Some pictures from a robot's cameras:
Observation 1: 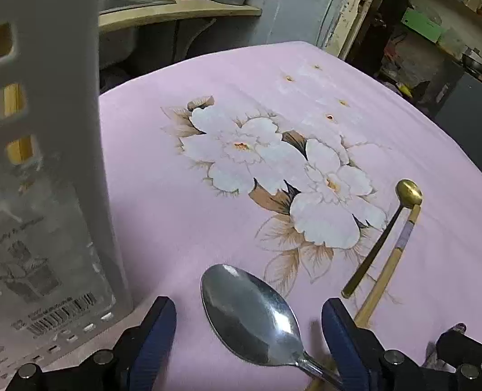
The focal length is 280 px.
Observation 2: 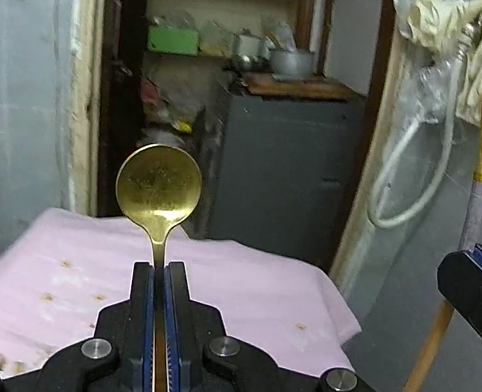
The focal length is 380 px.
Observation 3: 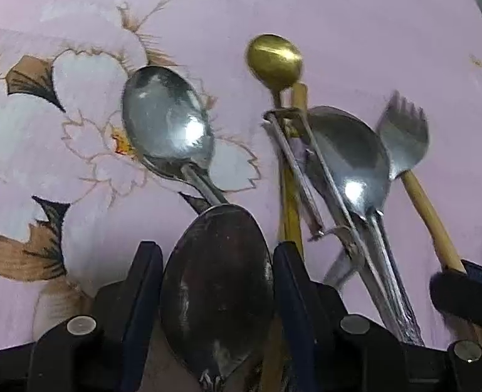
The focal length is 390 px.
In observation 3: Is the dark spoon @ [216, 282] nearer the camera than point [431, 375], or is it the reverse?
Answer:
Point [431, 375].
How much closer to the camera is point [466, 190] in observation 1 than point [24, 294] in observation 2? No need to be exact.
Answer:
6 in.
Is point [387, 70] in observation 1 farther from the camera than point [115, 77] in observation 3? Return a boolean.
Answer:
True
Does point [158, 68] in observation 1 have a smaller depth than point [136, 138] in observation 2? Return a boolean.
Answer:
True
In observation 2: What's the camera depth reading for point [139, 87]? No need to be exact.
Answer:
About 61 in.
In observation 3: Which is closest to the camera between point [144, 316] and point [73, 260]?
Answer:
Point [144, 316].
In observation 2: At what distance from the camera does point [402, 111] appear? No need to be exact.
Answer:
About 28 in.
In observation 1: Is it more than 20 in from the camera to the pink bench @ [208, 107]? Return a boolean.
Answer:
False
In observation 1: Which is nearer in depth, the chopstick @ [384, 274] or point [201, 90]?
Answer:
The chopstick @ [384, 274].
